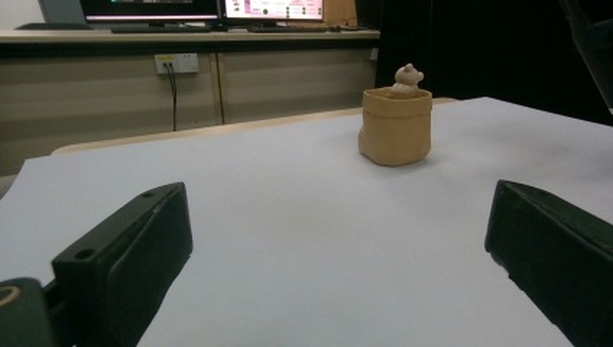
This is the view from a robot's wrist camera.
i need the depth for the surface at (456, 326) 178 mm
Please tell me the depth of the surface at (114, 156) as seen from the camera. 370 mm
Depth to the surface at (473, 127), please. 493 mm
